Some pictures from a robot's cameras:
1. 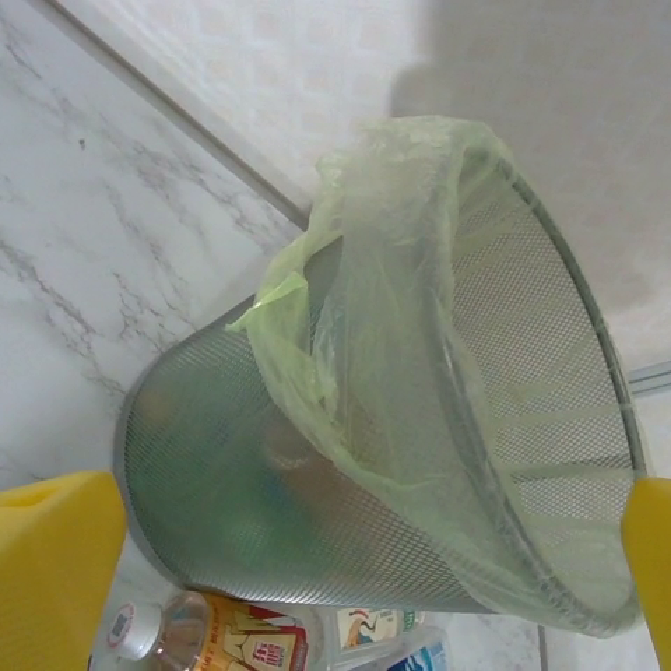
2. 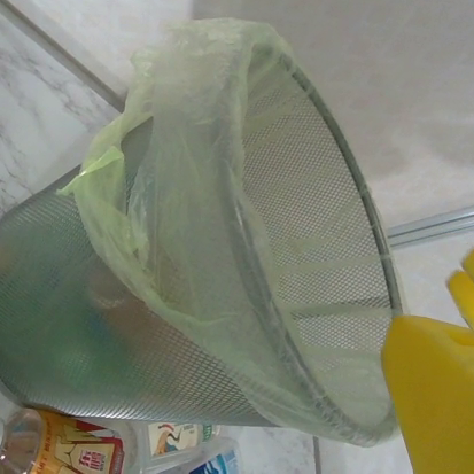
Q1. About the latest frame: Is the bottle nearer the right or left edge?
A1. left

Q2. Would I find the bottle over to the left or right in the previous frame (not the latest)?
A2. left

